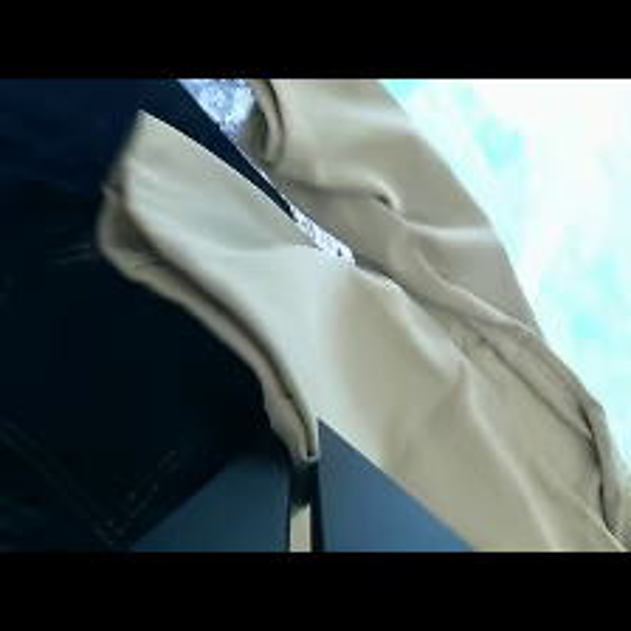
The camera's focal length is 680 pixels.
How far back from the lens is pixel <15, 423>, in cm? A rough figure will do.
Looks like 31 cm.
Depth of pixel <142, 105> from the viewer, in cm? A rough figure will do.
Pixel <142, 105> sits about 35 cm away.
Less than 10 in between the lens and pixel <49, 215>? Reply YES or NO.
NO
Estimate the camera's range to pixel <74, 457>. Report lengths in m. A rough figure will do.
Approximately 0.32 m.
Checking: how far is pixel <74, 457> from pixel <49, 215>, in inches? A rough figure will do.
5 in
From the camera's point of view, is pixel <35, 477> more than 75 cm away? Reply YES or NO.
NO
